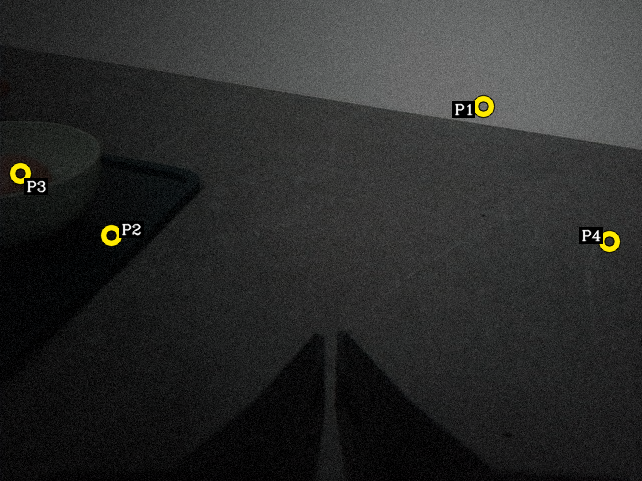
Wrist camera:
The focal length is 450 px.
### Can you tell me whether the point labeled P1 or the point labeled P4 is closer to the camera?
The point labeled P4

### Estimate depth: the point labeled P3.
12.8 inches

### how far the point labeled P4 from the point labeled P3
19.6 inches

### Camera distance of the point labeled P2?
13.6 inches

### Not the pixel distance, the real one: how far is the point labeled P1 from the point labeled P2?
21.7 inches

